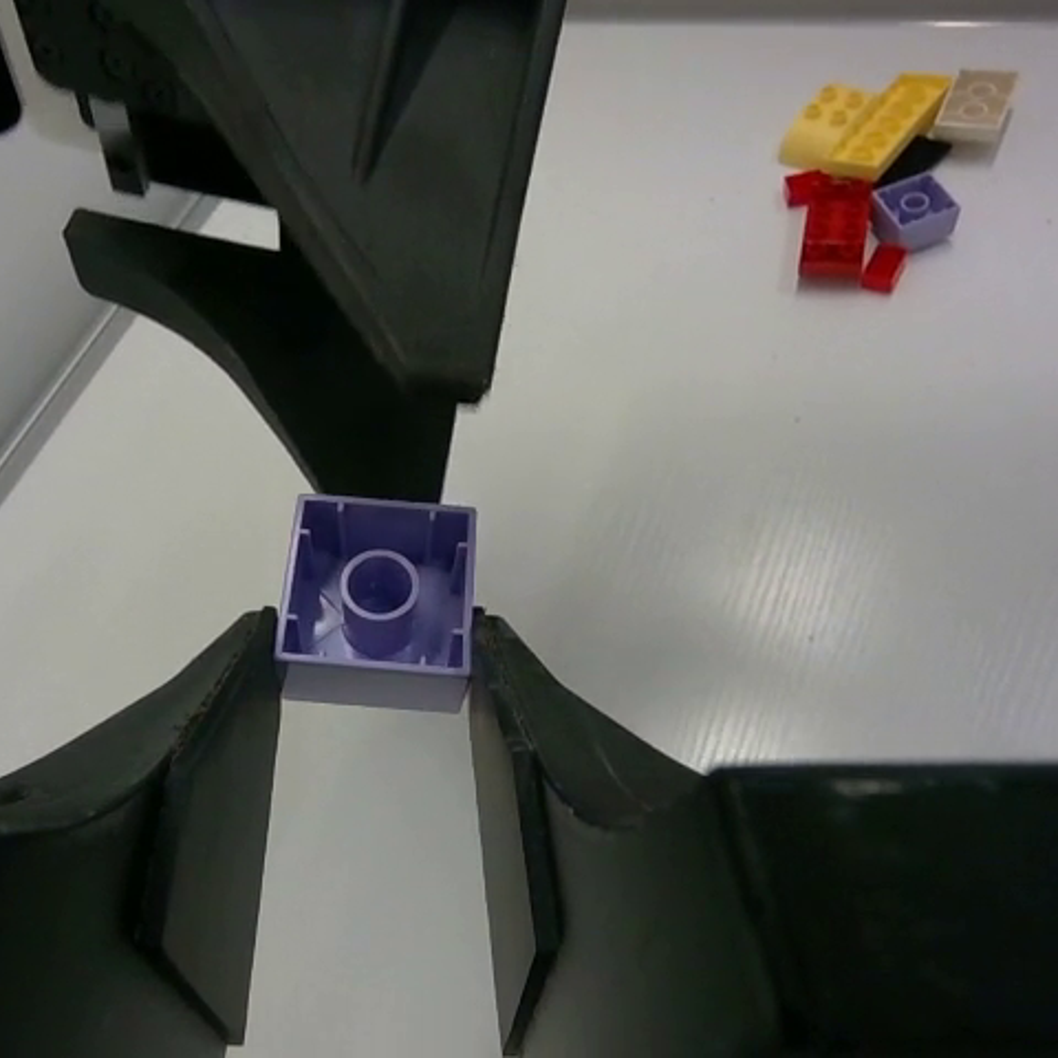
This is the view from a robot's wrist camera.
Suppose the image were accidentally flipped horizontally. Would the yellow brick at (x=838, y=104) then show up to the left or right of the pale purple lego at (x=378, y=585)?
left
Which sideways nudge to the yellow brick at (x=838, y=104) is the risky one with the pale purple lego at (x=378, y=585) nearby, left or right from the camera's view?
left
Treating the picture as a map oriented with south at the top, which is further south: the pale purple lego at (x=378, y=585) or the red lego at (x=887, y=263)?
the red lego
Suppose the gripper picks items starting from the bottom of the frame and working up. Which of the yellow brick at (x=838, y=104) or the red lego at (x=887, y=263) does it pick second?
the yellow brick
Turning the camera which way, right or left, would fail to move the red lego at (x=887, y=263) toward the centre of the frame?
left
When painting this scene from back to front, would the pale purple lego at (x=378, y=585) be painted after the yellow brick at (x=838, y=104)?
yes
